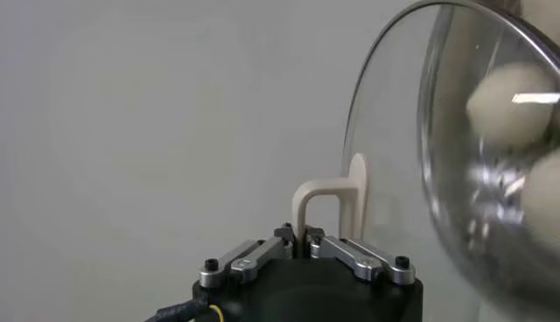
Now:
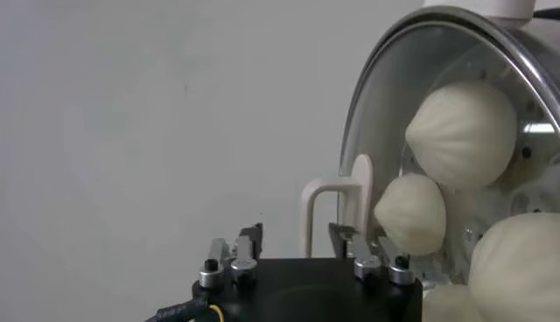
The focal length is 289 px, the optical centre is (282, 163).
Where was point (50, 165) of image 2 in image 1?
[134, 99]
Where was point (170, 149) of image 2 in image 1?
[241, 81]
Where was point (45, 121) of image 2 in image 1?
[130, 57]
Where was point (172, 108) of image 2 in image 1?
[244, 41]
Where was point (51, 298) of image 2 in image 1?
[135, 222]
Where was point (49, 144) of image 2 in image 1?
[133, 79]
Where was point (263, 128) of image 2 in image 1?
[331, 59]
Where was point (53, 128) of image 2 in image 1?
[137, 64]
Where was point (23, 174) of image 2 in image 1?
[112, 108]
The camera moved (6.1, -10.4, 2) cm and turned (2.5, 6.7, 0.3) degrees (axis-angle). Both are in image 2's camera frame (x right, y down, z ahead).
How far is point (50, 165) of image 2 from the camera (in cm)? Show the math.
Same point in image 1: (134, 99)
Lens distortion: small
With the camera's turn undone = (134, 99) rotated by (-2.5, -6.7, -0.3) degrees = (90, 109)
Shift in y = 109 − 165 = -56 px
Pixels from centre = 109 − 163 = -54 px
Depth = (focal length × move down − pixels from centre × move ahead) / shift = (289 × (-10.4) − (-54) × 2) / (-56) = (-3005.6 − (-108)) / (-56) = -2897.6 / (-56) = 51.7 cm
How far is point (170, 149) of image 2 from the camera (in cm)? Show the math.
Same point in image 1: (241, 81)
Lens distortion: small
With the camera's turn undone = (241, 81) rotated by (-2.5, -6.7, -0.3) degrees = (206, 93)
Shift in y = 93 − 149 = -56 px
Pixels from centre = 93 − 163 = -70 px
Depth = (focal length × move down − pixels from centre × move ahead) / shift = (289 × (-10.4) − (-70) × 2) / (-56) = (-3005.6 − (-140)) / (-56) = -2865.6 / (-56) = 51.2 cm
